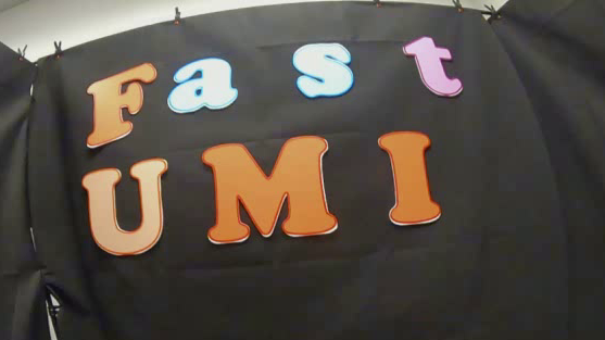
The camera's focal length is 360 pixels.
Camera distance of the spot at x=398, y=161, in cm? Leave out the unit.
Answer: 101.3
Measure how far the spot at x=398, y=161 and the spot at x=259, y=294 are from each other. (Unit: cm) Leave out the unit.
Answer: 58.7
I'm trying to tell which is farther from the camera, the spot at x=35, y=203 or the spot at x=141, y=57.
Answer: spot at x=141, y=57
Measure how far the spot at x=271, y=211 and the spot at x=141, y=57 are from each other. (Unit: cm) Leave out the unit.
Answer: 78.9
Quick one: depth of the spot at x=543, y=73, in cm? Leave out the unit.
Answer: 104.1
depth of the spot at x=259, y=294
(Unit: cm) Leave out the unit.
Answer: 90.5
